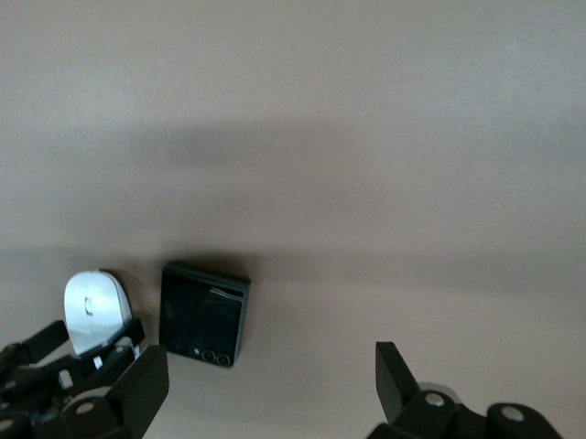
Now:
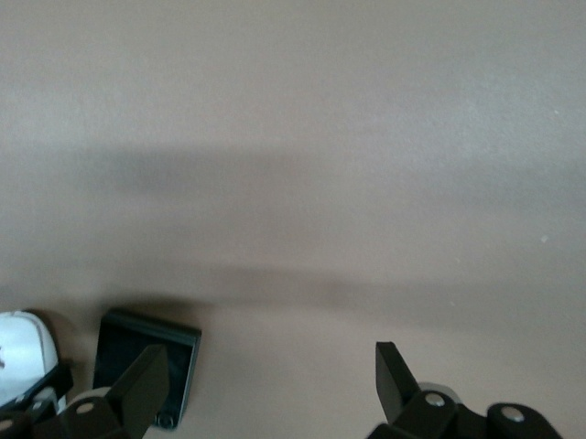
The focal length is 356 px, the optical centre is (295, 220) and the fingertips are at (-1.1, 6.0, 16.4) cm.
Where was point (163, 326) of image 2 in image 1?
[215, 276]
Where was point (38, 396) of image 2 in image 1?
[118, 344]
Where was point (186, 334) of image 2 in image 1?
[236, 282]
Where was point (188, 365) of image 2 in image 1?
[239, 310]
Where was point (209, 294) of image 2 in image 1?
[255, 248]
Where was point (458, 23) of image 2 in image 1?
out of view
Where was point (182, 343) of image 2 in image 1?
[234, 289]
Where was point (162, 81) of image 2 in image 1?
[202, 45]
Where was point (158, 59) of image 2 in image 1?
[197, 24]
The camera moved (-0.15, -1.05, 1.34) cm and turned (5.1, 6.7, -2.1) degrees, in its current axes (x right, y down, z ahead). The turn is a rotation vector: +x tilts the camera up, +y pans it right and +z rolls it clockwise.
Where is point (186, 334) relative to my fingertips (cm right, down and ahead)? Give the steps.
Match in image 1: (236, 282)
Lens distortion: small
With the camera's turn undone = (236, 282) rotated by (-5.1, -6.7, 2.1) degrees = (188, 314)
Disparity in y = 314 - 334 = -20 px
Pixels from centre = 314 - 220 = 94 px
Depth = (focal length * move down - pixels from centre * move ahead) / disparity = (356 * (-1.05) - 94 * 1.34) / (-20) = (-373.8 - 125.96) / (-20) = -499.76 / (-20) = 25.0 cm
Right of the camera = (x - centre x) * depth / focal length = (186 - 295) * 25.0 / 356 = -7.7 cm
Down from the camera = (y - centre y) * depth / focal length = (334 - 220) * 25.0 / 356 = 8.0 cm
From the fingertips = (right, down, depth) - fingertips = (-7.7, 8.0, 25.0) - (-1.1, 6.0, 16.4) = (-6.6, 2.0, 8.6) cm
Between the fingers? no
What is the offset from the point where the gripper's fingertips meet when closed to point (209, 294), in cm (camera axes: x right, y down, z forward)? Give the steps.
Match in image 1: (255, 248)
Lens distortion: small, but there's too little parallax to triangulate reliably
Depth ≈ 25.9 cm
Right of the camera = (x - centre x) * depth / focal length = (209 - 295) * 25.9 / 356 = -6.3 cm
Down from the camera = (y - centre y) * depth / focal length = (294 - 220) * 25.9 / 356 = 5.4 cm
From the fingertips = (right, down, depth) - fingertips = (-6.3, 5.4, 25.9) - (-1.1, 6.0, 16.4) = (-5.2, -0.6, 9.5) cm
Between the fingers? no
